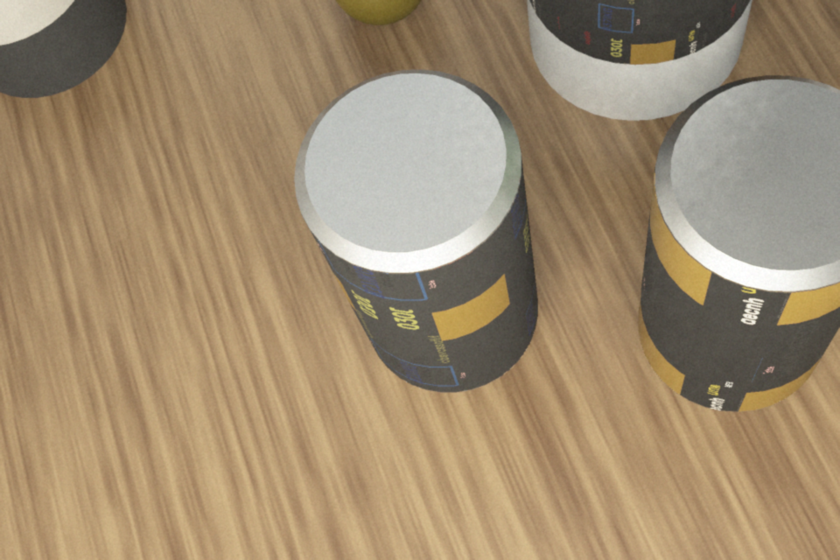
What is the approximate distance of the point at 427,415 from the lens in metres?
0.41

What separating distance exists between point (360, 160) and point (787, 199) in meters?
0.12

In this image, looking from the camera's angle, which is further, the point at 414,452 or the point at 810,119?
the point at 414,452

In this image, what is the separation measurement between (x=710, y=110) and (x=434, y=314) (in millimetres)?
100

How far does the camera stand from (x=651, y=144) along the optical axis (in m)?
0.44

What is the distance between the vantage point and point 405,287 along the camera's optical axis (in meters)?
0.31

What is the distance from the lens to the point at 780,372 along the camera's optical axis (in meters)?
0.35

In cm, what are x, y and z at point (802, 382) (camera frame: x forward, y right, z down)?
(38.4, 13.3, 3.6)

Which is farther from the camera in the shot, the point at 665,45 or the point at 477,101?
the point at 665,45

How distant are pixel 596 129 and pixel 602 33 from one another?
57 millimetres

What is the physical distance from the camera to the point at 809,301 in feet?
0.96

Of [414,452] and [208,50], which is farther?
[208,50]

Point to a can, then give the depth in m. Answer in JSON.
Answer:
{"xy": [424, 225], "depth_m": 0.304}

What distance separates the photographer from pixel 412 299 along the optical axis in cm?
32.3

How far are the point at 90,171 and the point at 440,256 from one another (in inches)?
9.02

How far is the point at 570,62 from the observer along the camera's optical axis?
42.6 centimetres

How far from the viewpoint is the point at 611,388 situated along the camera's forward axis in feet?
1.33

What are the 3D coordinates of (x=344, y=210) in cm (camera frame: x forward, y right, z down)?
(30.9, -2.1, -2.0)
